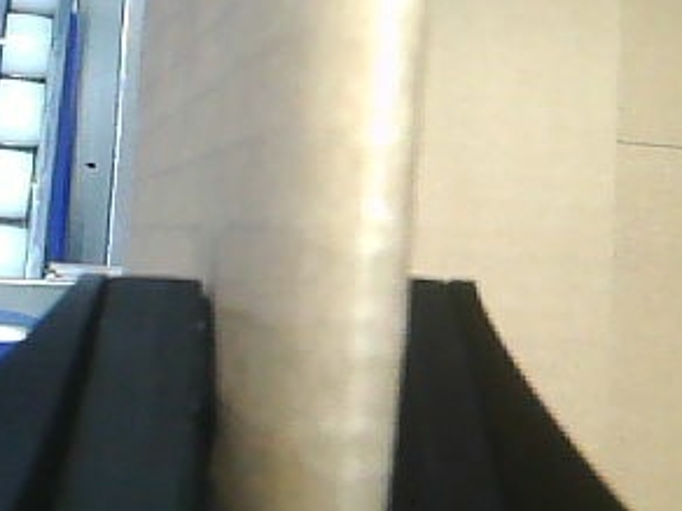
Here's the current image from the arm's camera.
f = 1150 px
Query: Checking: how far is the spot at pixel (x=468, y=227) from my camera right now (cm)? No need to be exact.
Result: Approximately 34 cm.
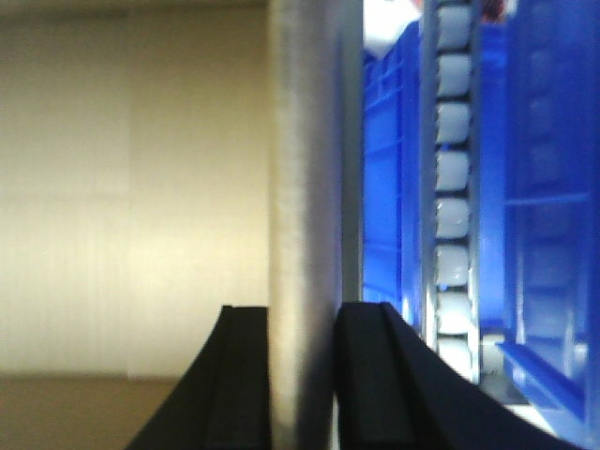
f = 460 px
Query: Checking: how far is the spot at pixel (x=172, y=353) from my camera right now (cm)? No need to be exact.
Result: Approximately 34 cm.
